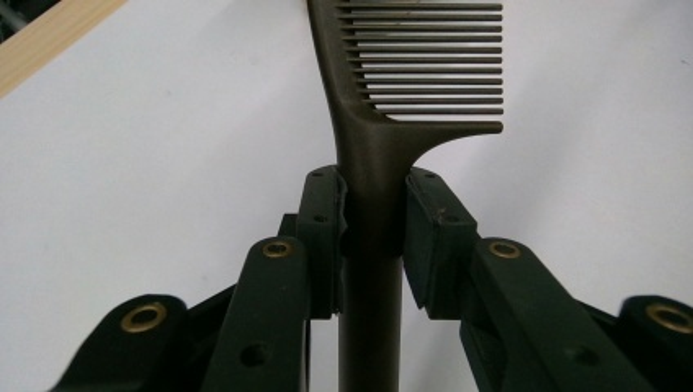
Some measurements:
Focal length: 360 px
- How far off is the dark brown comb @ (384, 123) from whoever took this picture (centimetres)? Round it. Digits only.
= 9
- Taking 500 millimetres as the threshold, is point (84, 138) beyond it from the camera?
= No.
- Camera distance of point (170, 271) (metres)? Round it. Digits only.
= 0.19
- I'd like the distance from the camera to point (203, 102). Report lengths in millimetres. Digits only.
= 243
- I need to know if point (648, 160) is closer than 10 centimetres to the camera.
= No.
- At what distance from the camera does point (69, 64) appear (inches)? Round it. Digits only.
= 11
